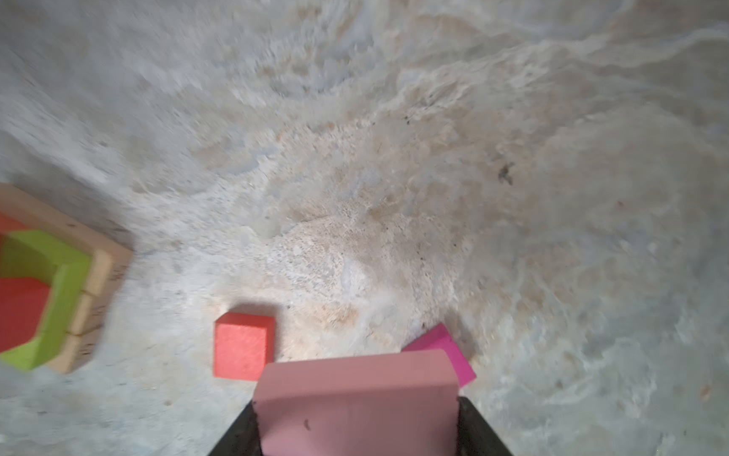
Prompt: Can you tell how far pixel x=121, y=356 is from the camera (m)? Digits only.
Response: 0.163

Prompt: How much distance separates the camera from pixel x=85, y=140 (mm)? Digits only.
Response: 153

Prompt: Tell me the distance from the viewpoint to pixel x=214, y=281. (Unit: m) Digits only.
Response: 0.159

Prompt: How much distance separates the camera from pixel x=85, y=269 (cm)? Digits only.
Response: 14.2

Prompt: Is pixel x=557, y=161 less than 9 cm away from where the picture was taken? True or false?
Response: False.

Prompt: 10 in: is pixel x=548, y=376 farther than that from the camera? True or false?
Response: False.

